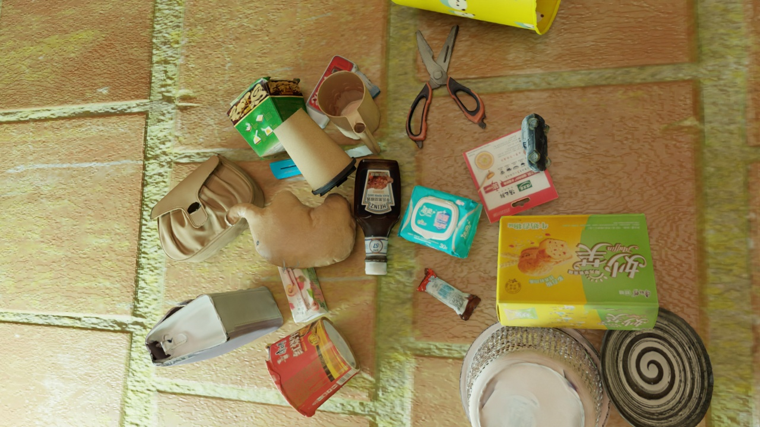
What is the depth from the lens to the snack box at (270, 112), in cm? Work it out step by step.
Edges: (266, 76), (266, 156)
Actual size across the view ≈ 14.3 cm
Size in the image = 156 - 76 = 80 px
Focal length ≈ 540 px
Depth = focal length × actual size / size in the image = 540 × 14.3 / 80 = 96.5 cm
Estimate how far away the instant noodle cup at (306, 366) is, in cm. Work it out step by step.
Edges: (278, 389), (344, 338)
Actual size across the view ≈ 13.7 cm
Size in the image = √((344 - 278)² + (389 - 338)²) = 83 px
Depth = focal length × actual size / size in the image = 540 × 13.7 / 83 = 89.1 cm
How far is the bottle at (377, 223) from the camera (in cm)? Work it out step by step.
Edges: (376, 158), (376, 275)
Actual size across the view ≈ 19.7 cm
Size in the image = 275 - 158 = 117 px
Depth = focal length × actual size / size in the image = 540 × 19.7 / 117 = 90.9 cm
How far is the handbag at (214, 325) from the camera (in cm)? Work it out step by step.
Edges: (148, 350), (274, 299)
Actual size across the view ≈ 22.7 cm
Size in the image = √((274 - 148)² + (350 - 299)²) = 136 px
Depth = focal length × actual size / size in the image = 540 × 22.7 / 136 = 90.1 cm
